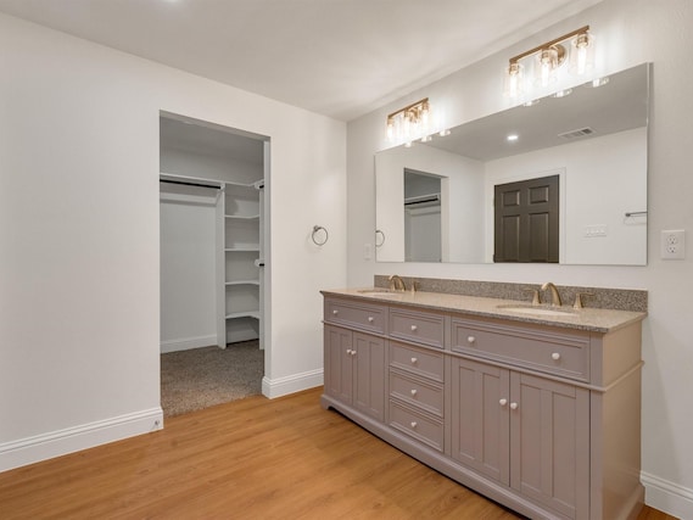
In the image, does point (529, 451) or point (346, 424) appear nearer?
point (529, 451)

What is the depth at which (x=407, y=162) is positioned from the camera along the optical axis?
2.85 meters

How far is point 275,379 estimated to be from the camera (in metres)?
3.05

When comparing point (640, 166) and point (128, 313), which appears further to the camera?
point (128, 313)

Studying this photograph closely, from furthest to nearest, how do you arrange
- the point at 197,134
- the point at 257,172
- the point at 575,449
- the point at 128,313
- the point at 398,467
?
the point at 257,172 → the point at 197,134 → the point at 128,313 → the point at 398,467 → the point at 575,449

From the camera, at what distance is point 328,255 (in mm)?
3396

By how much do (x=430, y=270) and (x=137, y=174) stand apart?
209cm

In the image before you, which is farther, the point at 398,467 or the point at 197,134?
the point at 197,134

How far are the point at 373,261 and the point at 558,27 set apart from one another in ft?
6.59

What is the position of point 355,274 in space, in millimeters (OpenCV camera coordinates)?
(86, 135, 3412)

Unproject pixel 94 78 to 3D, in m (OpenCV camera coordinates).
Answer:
(-1.52, -1.10, 2.30)

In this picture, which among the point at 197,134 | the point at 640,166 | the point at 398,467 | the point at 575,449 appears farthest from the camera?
the point at 197,134

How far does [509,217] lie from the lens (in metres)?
2.18

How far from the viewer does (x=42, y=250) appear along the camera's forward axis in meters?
2.15

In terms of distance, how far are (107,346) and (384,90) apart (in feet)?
8.53

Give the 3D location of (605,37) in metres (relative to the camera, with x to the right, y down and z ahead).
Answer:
(1.27, -1.09, 1.74)

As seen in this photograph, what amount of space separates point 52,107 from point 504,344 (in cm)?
274

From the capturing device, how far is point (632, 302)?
1.66 metres

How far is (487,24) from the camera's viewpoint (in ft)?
6.53

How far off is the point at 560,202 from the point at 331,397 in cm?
201

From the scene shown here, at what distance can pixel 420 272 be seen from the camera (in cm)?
279

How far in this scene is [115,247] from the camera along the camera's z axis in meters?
2.37

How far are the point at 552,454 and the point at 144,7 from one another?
2.88 meters
